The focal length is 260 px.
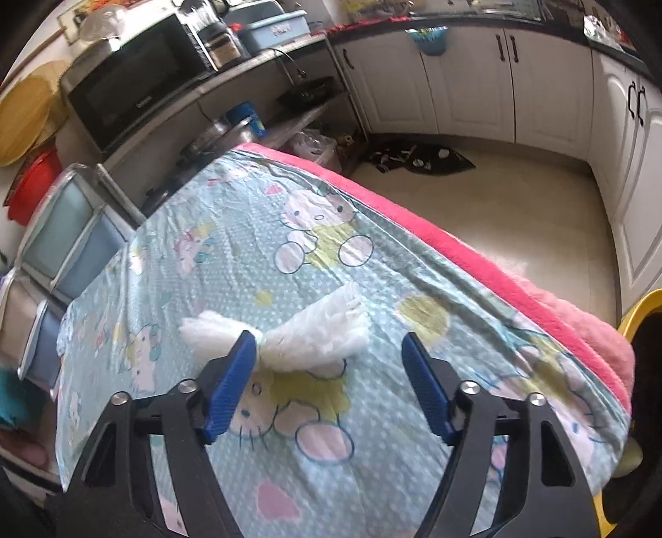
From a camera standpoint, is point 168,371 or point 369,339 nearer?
point 369,339

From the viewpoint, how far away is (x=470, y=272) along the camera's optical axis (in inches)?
5.99

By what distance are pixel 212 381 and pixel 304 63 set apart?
5.121 feet

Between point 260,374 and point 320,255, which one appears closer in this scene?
point 260,374

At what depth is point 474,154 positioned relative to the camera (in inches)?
41.24

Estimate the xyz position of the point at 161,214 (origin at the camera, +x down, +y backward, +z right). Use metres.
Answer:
(-0.127, -0.467, -0.372)

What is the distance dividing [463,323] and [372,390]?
67 mm

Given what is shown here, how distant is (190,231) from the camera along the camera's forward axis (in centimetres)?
33.5

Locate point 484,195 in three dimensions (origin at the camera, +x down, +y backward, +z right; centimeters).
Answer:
(-32.1, -89.2, 65.4)

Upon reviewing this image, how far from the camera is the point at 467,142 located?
103.6 cm

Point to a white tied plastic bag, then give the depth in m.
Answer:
(285, 335), 0.139 m

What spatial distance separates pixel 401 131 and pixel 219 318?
4.596 feet

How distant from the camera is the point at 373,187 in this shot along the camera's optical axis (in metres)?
1.165

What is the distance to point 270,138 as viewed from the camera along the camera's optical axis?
94.8 cm

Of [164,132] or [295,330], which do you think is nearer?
[295,330]

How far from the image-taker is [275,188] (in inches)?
11.74

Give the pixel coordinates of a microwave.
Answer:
(136,82)

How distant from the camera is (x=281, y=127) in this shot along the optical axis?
38.84 inches

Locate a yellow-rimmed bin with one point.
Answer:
[637, 314]

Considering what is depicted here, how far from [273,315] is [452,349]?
0.426ft
